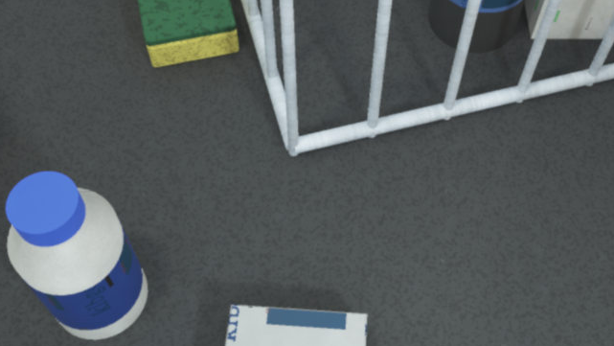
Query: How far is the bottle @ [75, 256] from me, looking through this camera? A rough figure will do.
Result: 356 millimeters
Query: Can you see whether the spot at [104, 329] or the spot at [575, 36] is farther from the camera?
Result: the spot at [575, 36]
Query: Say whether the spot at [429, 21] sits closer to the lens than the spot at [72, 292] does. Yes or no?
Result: no
